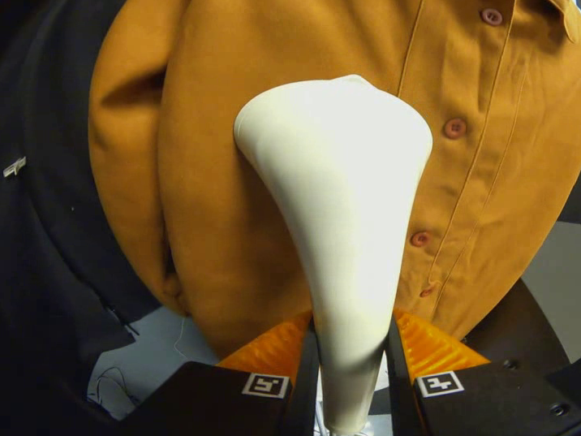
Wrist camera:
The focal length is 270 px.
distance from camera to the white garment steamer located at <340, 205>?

10.2 cm

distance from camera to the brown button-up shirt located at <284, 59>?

10.6 cm

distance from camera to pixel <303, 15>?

9.2 cm

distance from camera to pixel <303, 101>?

10.6 cm

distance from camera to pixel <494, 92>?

11.1 cm

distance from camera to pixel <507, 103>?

11.5 cm

